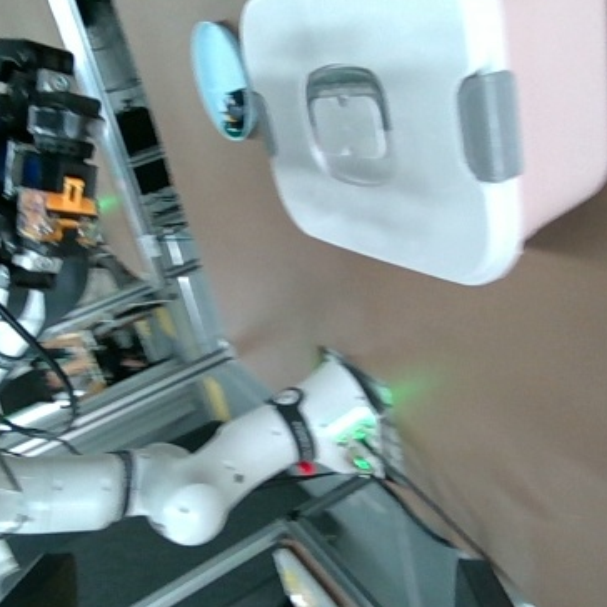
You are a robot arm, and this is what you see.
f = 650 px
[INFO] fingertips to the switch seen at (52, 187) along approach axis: 28 cm
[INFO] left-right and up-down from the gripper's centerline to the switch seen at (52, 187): 16 cm to the left, 13 cm up
